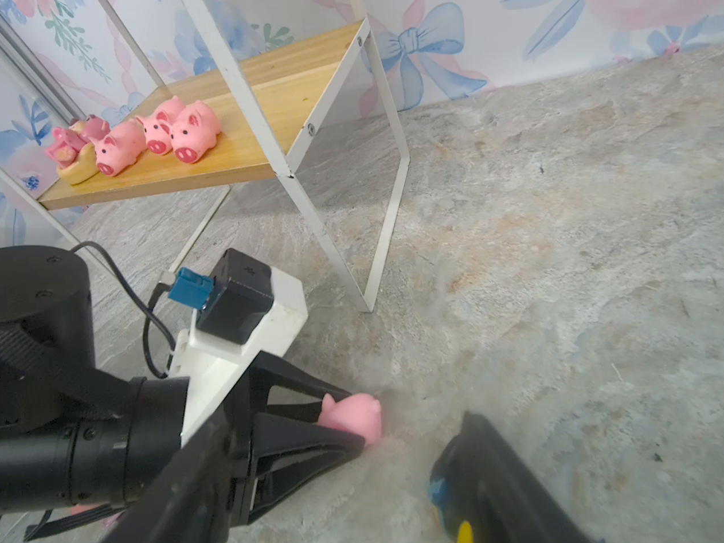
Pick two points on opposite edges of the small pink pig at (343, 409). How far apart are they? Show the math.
Physical size: about 4.3 cm
Opposite edges: (322, 400), (382, 426)
Size in pixels = sqrt((382 - 322)^2 + (426 - 400)^2) = 65 px
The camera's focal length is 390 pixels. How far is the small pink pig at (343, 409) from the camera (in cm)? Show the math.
Distance = focal length * physical size / size in pixels = 390 * 4.3 / 65 = 25.8 cm
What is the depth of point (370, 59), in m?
0.377
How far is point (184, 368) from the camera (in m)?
0.201
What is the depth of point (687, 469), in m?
0.196
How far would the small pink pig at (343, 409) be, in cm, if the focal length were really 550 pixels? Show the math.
Distance = focal length * physical size / size in pixels = 550 * 4.3 / 65 = 36.4 cm
